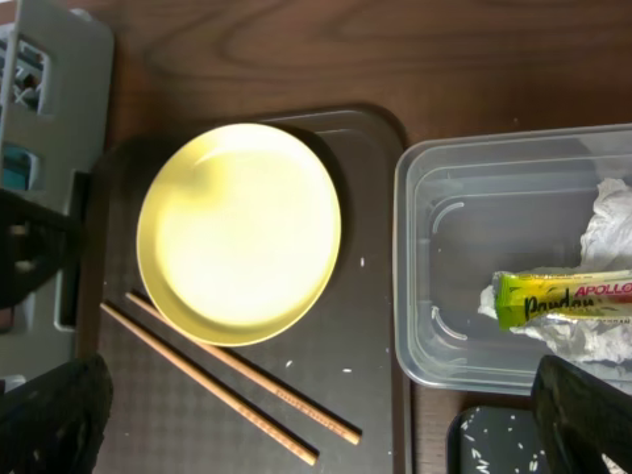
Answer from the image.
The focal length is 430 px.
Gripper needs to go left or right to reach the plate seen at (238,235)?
I'm going with left.

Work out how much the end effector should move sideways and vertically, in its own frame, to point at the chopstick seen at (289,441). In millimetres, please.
Go 22 millimetres to the left and 214 millimetres down.

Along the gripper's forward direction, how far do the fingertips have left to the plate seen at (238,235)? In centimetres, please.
27 centimetres.

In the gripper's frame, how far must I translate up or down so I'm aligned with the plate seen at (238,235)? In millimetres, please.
For the arm to point straight at the plate seen at (238,235), its up/down shift in the tool frame is 84 millimetres down.

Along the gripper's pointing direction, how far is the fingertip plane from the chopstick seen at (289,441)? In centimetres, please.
16 centimetres forward.

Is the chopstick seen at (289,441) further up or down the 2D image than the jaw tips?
In the 2D image, the chopstick seen at (289,441) appears further down.

